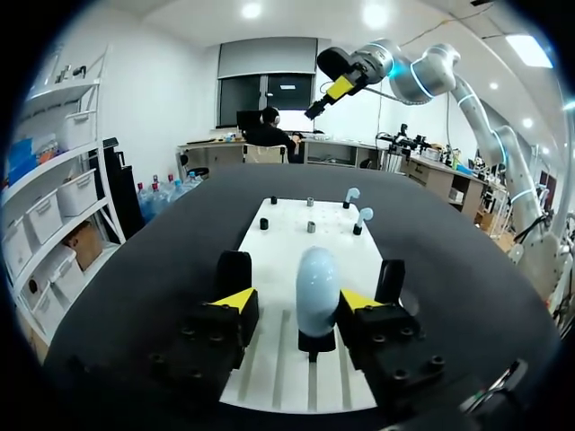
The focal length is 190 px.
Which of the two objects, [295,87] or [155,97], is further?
[295,87]

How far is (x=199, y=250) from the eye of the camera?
0.203m

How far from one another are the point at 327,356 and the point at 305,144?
239.6cm

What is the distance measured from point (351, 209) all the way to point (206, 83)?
130.22 inches

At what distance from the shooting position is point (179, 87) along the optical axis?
1731mm

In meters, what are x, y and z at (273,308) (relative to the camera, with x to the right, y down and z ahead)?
(-0.018, 0.069, 0.135)

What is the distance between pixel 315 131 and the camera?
2271 mm

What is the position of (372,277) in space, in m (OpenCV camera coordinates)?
(0.074, 0.057, 0.169)

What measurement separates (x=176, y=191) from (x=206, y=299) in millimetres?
1617

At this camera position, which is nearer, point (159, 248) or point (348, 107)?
point (159, 248)

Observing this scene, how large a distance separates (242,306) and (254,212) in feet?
0.740

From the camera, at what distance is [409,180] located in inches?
23.15

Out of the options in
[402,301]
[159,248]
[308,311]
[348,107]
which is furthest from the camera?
[348,107]

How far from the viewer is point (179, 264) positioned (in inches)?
6.92

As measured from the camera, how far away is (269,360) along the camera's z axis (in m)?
0.094

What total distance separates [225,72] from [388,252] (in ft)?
10.975

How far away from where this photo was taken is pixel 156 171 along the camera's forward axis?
176.3cm

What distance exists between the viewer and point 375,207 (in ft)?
1.125

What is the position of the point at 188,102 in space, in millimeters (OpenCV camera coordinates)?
(-1568, -1691, 2028)

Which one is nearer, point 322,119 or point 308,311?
point 308,311

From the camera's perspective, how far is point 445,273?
0.174m

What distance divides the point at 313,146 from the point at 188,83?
6.987 ft

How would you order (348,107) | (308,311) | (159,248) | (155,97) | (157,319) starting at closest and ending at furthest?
1. (308,311)
2. (157,319)
3. (159,248)
4. (155,97)
5. (348,107)
